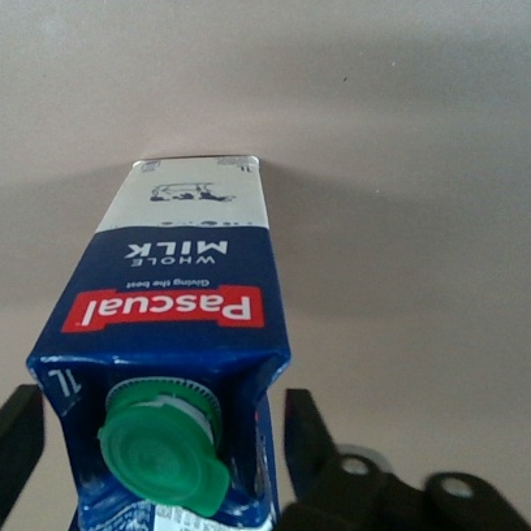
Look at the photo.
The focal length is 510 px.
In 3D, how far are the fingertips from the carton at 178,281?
Looks like 4.7 centimeters.

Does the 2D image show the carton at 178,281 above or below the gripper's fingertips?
The carton at 178,281 appears above the gripper's fingertips in the 2D image.

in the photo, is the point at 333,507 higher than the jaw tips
No.

